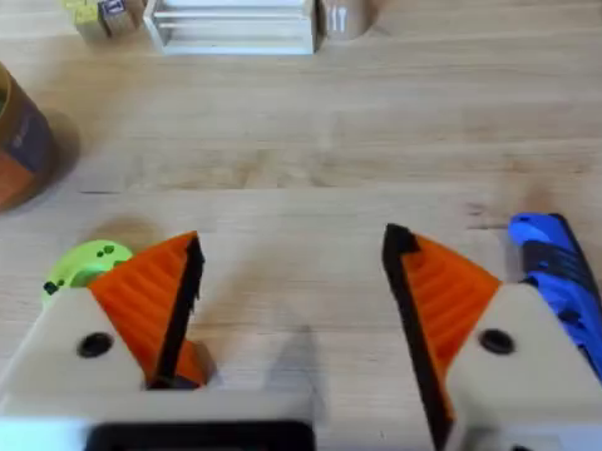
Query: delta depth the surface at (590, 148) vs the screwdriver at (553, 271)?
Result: The difference in camera distance, the surface at (590, 148) minus the screwdriver at (553, 271), is 86 mm.
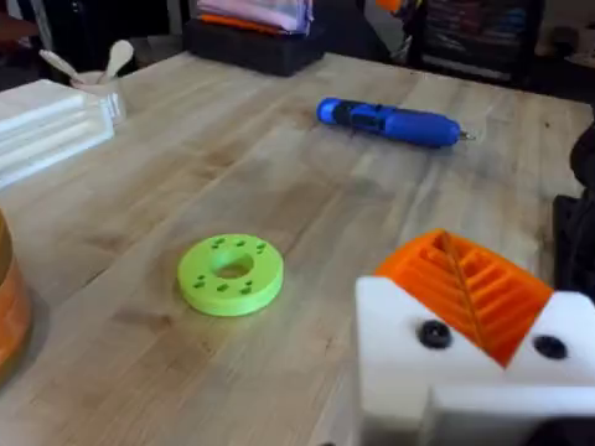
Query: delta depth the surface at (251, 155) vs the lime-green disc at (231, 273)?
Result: The difference in camera distance, the surface at (251, 155) minus the lime-green disc at (231, 273), is 191 mm.
